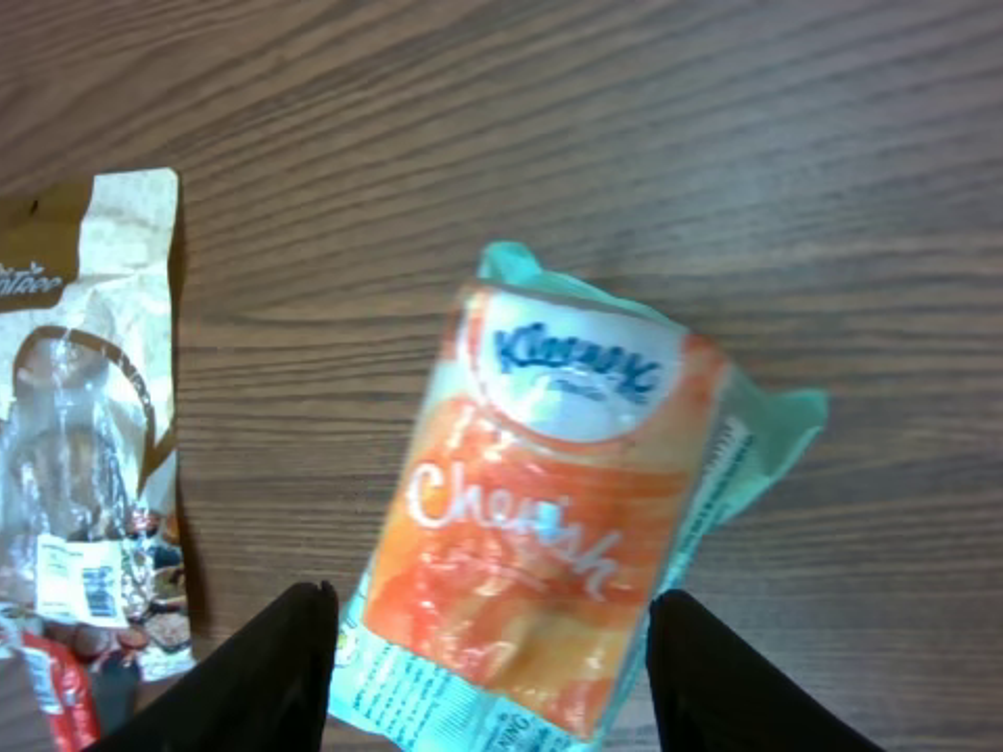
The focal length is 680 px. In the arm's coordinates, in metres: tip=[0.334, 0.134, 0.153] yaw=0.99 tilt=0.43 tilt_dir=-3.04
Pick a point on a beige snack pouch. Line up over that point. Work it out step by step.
Beige snack pouch: at (53, 588)
Spot straight below the gripper: (541, 547)
Offset right in the picture ~ -0.247 m
Offset up in the picture ~ -0.085 m
Picture right, in the arm's axes = (cos(yaw), sin(yaw)) = (cos(0.99), sin(0.99)) = (0.549, 0.836)
Picture up, in the arm's axes = (-sin(yaw), cos(yaw)) = (-0.836, 0.549)
Move = offset right * picture right + offset up * picture up = -0.247 * (0.549, 0.836) + (-0.085) * (-0.836, 0.549) = (-0.065, -0.253) m
Goal = tip + move = (0.334, 0.134) + (-0.065, -0.253) = (0.269, -0.119) m
Length of the move = sqrt((-0.065)**2 + (-0.253)**2) = 0.261 m
Lined up before moving (within 0.02 m)? 0.261 >= 0.02, so no
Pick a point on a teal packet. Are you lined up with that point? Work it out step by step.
Teal packet: at (600, 441)
Spot straight below the gripper: (541, 547)
Offset right in the picture ~ 0.010 m
Offset up in the picture ~ 0.020 m
Picture right, in the arm's axes = (cos(yaw), sin(yaw)) = (cos(0.99), sin(0.99)) = (0.549, 0.836)
Picture up, in the arm's axes = (-sin(yaw), cos(yaw)) = (-0.836, 0.549)
Move = offset right * picture right + offset up * picture up = 0.010 * (0.549, 0.836) + 0.020 * (-0.836, 0.549) = (-0.011, 0.019) m
Goal = tip + move = (0.334, 0.134) + (-0.011, 0.019) = (0.323, 0.153) m
Length of the move = sqrt((-0.011)**2 + 0.019**2) = 0.022 m
Lined up (within 0.02 m)? 0.022 >= 0.02, so no
